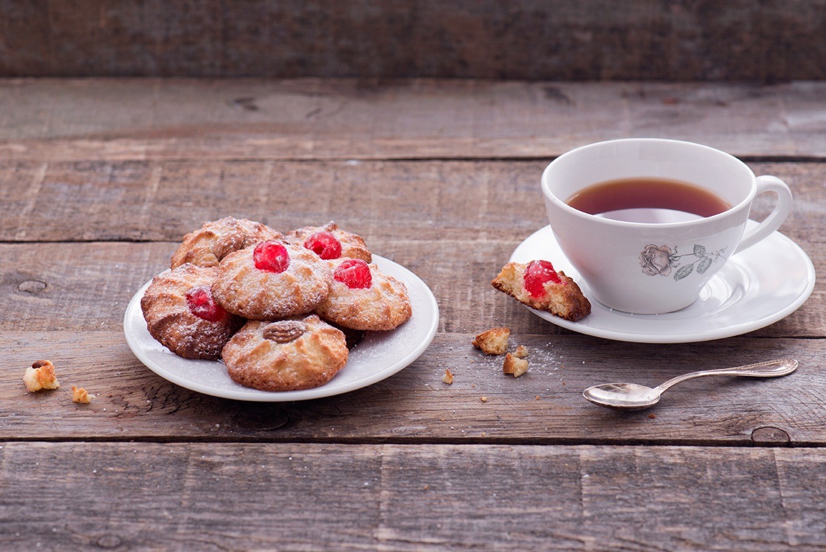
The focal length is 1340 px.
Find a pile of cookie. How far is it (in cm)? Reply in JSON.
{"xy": [271, 301], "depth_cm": 61.4}
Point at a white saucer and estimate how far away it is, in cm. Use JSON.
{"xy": [351, 376], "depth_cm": 60.9}
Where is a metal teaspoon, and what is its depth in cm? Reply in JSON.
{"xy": [654, 395], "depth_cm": 62.4}
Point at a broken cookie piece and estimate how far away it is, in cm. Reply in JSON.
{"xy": [543, 289], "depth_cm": 66.3}
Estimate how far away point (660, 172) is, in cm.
71.5
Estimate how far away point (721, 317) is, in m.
0.658
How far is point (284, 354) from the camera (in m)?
0.598
